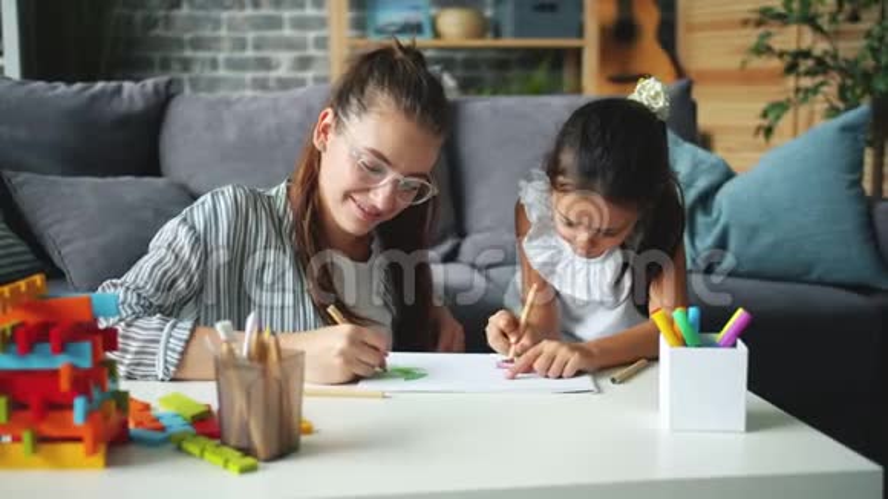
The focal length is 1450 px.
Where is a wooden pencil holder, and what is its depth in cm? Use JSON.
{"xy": [261, 404], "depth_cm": 143.1}
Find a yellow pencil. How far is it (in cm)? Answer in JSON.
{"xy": [524, 317], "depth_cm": 180.3}
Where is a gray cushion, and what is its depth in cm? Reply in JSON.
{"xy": [253, 144], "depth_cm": 308.7}
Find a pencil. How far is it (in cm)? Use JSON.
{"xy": [343, 394], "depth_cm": 163.9}
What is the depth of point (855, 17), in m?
4.141
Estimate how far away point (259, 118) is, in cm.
313.4
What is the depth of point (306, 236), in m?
2.008
